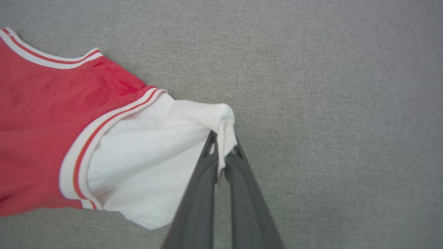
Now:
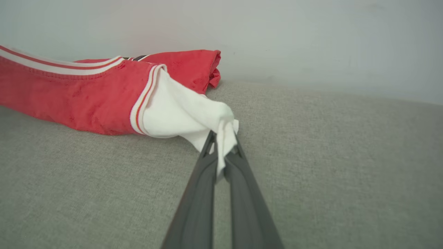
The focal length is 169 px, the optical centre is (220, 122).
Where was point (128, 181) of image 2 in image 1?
[141, 12]
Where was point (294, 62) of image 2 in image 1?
out of view
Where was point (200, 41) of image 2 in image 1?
out of view
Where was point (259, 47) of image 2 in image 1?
out of view
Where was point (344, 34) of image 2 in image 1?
out of view
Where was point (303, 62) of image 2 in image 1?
out of view
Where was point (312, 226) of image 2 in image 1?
[274, 31]
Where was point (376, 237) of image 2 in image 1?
[318, 38]
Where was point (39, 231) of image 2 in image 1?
[82, 46]
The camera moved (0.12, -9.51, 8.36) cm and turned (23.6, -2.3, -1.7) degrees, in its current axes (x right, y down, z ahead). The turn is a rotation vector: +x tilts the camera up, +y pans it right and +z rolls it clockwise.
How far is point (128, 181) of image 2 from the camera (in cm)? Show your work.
In image 1: (141, 12)
Lens distortion: small
Corrected for the turn = (141, 12) rotated by (-23.6, 2.3, 1.7) degrees = (162, 93)
Disparity in y = 93 - 181 = -88 px
Pixels from centre = 93 - 122 = -29 px
Depth = (focal length * move down - pixels from centre * move ahead) / disparity = (169 * (-9.51) - (-29) * 8.36) / (-88) = (-1607.19 - (-242.44)) / (-88) = -1364.75 / (-88) = 15.5 cm
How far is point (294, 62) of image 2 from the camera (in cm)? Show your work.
In image 1: out of view, so can't triangulate
Estimated depth: about 35.2 cm
